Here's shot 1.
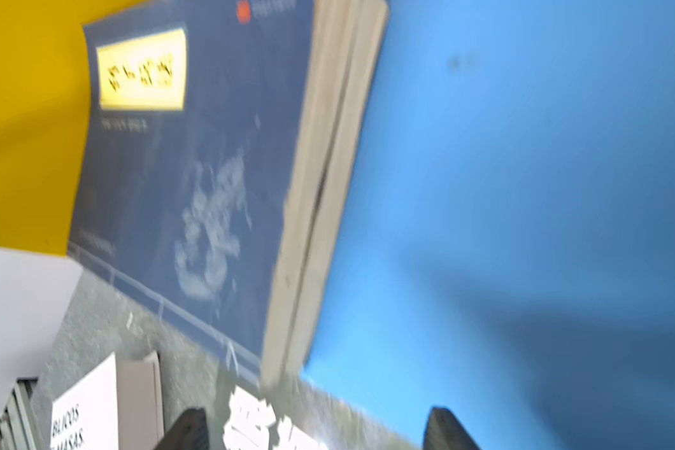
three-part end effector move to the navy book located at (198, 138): Left: 4.3 cm, up: 2.7 cm, forward: 10.1 cm.
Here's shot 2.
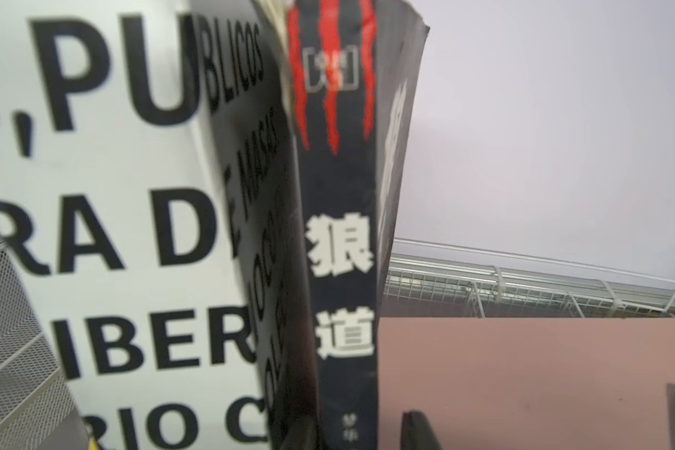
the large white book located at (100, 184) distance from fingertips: 7.7 cm.
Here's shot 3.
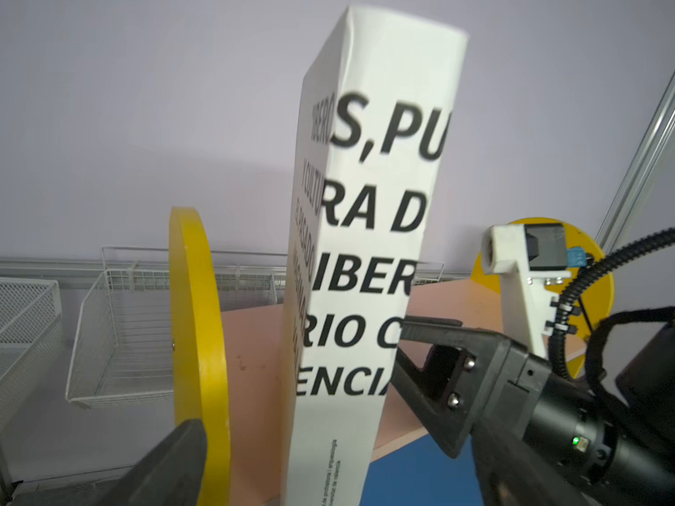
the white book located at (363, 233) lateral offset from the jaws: Right: 1.2 cm.
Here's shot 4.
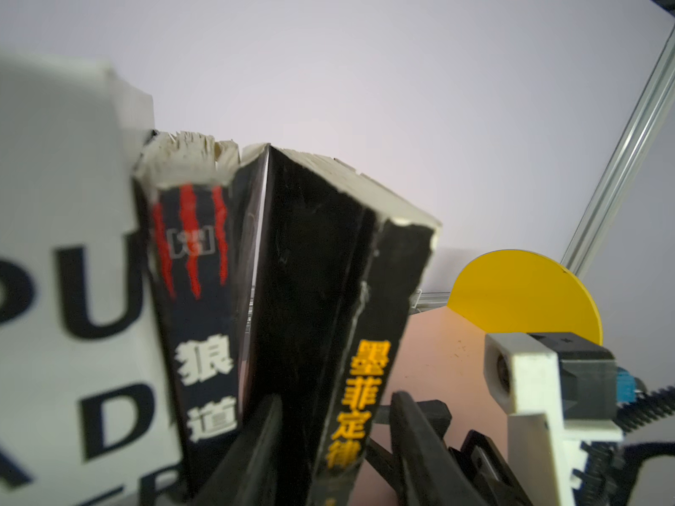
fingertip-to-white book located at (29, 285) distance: 8.2 cm.
